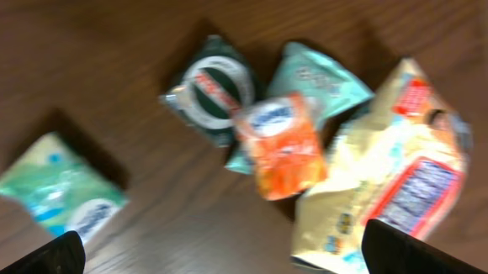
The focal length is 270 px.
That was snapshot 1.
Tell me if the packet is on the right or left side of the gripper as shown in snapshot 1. left
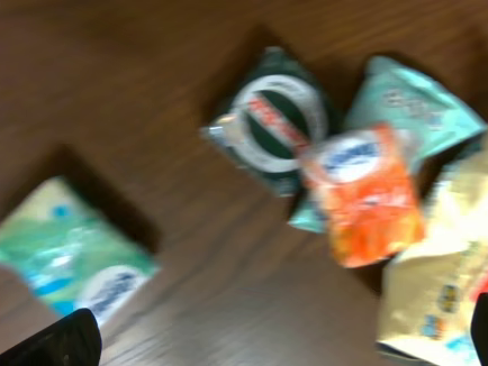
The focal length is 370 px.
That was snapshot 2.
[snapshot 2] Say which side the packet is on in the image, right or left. left
